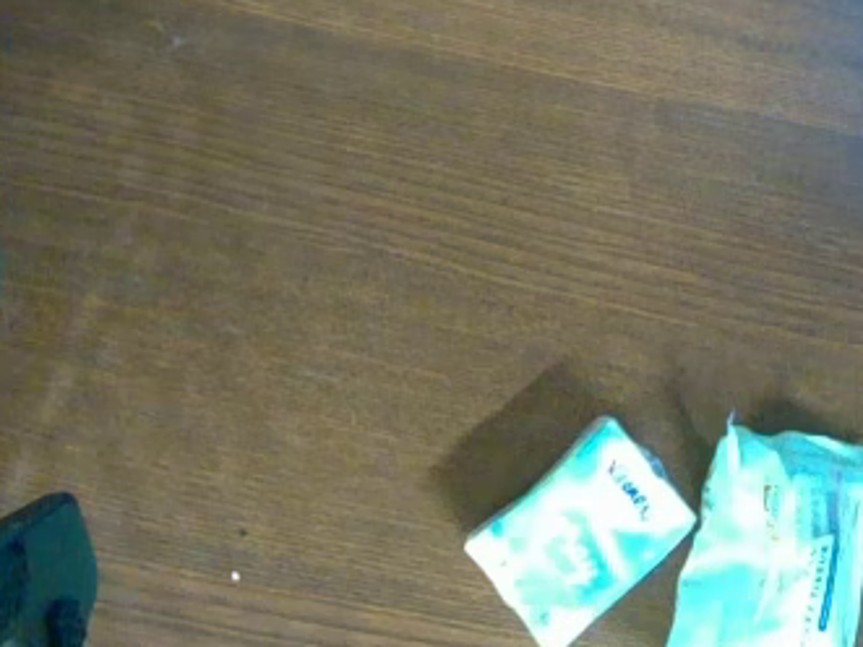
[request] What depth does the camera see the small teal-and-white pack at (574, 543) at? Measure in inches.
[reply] Around 12.4in
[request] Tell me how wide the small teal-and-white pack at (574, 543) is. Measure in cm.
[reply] Around 5.1cm
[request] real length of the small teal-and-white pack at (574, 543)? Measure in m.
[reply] Around 0.077m
